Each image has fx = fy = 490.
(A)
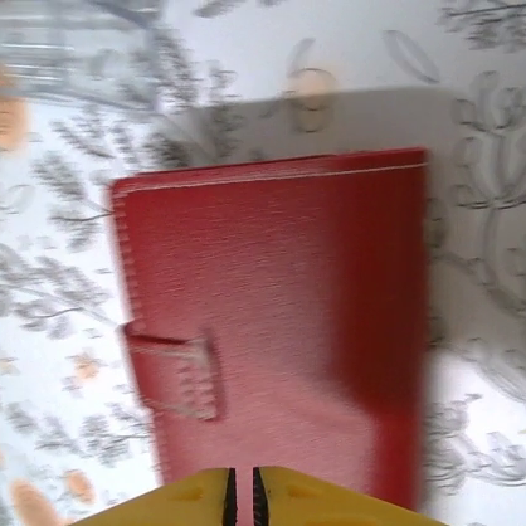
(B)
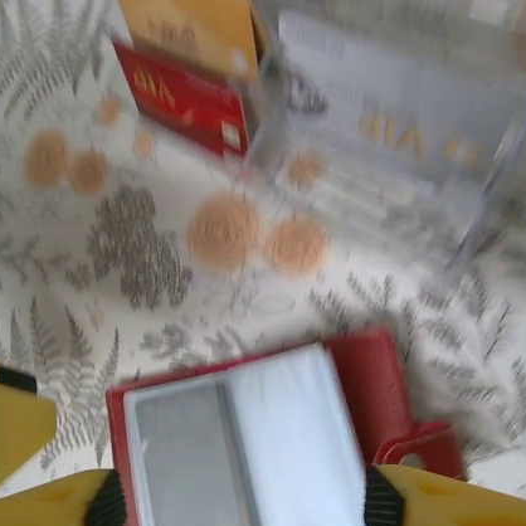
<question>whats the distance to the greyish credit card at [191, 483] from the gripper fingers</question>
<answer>15.5 cm</answer>
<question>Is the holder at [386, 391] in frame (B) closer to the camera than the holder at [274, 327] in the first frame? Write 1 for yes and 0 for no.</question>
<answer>0</answer>
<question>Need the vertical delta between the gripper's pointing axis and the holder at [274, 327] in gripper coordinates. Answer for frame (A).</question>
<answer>2.0 cm up</answer>
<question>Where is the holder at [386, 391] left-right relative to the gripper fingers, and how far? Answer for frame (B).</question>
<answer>5.8 cm right</answer>
